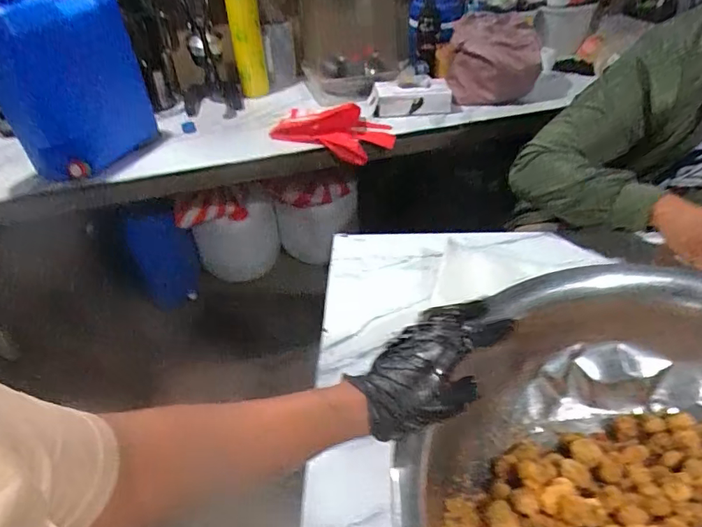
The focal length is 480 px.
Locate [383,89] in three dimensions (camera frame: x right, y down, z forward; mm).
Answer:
(97, -516, 1426)

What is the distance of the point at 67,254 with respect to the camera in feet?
4.225

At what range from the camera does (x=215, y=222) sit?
190.4 centimetres

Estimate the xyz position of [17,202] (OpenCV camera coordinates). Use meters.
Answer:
(-0.851, -0.154, 1.215)

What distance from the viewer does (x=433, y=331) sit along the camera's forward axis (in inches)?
17.23

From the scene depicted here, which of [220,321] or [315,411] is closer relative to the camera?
[315,411]

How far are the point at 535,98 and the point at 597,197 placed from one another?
895mm

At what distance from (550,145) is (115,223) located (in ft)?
3.637

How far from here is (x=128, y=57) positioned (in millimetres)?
1240

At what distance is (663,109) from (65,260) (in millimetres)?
1397

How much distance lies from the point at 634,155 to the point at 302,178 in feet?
3.639

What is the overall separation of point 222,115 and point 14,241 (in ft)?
2.393

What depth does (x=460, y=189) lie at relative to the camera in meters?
1.741

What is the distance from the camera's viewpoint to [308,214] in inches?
72.72

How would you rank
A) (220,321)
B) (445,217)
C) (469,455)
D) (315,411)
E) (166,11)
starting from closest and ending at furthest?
(315,411)
(469,455)
(166,11)
(445,217)
(220,321)

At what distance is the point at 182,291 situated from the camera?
164.9 centimetres

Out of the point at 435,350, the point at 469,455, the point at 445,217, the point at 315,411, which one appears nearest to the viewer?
the point at 315,411

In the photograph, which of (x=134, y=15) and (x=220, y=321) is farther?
(x=220, y=321)

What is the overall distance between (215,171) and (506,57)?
37.51 inches

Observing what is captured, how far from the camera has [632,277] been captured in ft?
1.824

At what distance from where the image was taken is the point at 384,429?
39.8cm

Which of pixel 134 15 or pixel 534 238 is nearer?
pixel 534 238

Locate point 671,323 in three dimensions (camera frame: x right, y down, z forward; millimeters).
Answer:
(379, 72, 560)
